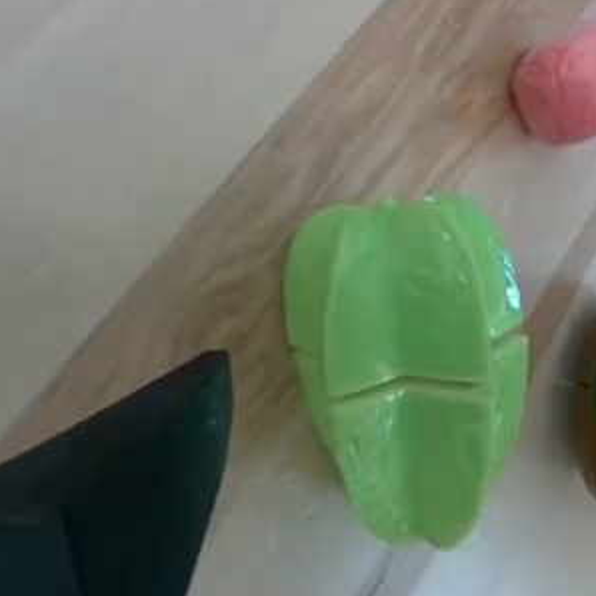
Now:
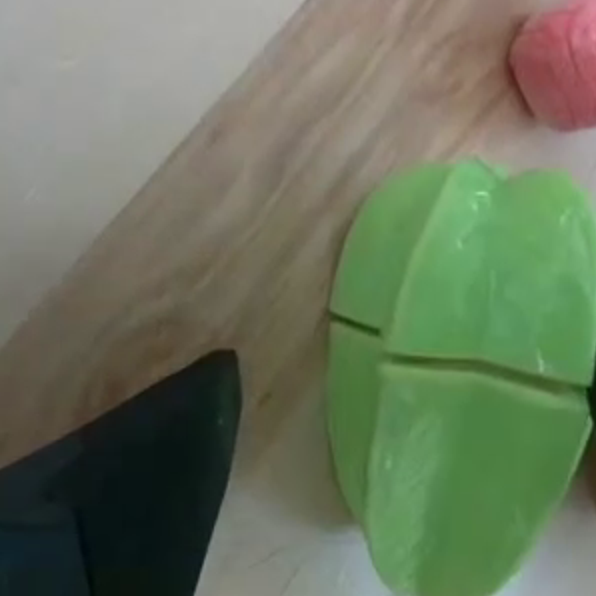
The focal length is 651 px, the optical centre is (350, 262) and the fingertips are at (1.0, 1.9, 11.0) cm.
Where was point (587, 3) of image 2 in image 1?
[573, 42]
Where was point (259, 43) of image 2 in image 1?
[311, 73]
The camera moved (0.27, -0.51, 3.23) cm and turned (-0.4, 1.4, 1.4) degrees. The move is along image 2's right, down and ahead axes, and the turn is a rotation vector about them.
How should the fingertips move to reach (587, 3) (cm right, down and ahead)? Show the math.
Same point in image 1: (573, 42)
Lens distortion: small
Without the rotation = (573, 42) rotated by (0.4, -1.4, -1.4) degrees = (550, 34)
Disparity in x = 550 - 587 = -37 px
Pixels from centre = 550 - 350 = 200 px
Depth = (focal length * move right - pixels from centre * move ahead) / disparity = (651 * 0.27 - 200 * 3.23) / (-37) = (175.77 - 646) / (-37) = -470.23 / (-37) = 12.7 cm
Right of the camera = (x - centre x) * depth / focal length = (587 - 350) * 12.7 / 651 = 4.6 cm
Down from the camera = (y - centre y) * depth / focal length = (3 - 262) * 12.7 / 651 = -5.1 cm
Offset = (right, down, depth) - fingertips = (4.6, -5.1, 12.7) - (1.0, 1.9, 11.0) = (3.6, -7.0, 1.7) cm
Would closing now pinch that exact spot? no
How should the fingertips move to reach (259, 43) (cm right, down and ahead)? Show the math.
Same point in image 1: (311, 73)
Lens distortion: small
Without the rotation = (311, 73) rotated by (0.4, -1.4, -1.4) degrees = (290, 69)
Disparity in x = 290 - 259 = 31 px
Pixels from centre = 290 - 350 = -60 px
Depth = (focal length * move right - pixels from centre * move ahead) / disparity = (651 * 0.27 - (-60) * 3.23) / 31 = (175.77 - (-193.8)) / 31 = 369.57 / 31 = 11.9 cm
Right of the camera = (x - centre x) * depth / focal length = (259 - 350) * 11.9 / 651 = -1.7 cm
Down from the camera = (y - centre y) * depth / focal length = (43 - 262) * 11.9 / 651 = -4.0 cm
Offset = (right, down, depth) - fingertips = (-1.7, -4.0, 11.9) - (1.0, 1.9, 11.0) = (-2.7, -5.9, 0.9) cm
Would closing now pinch that exact spot? no
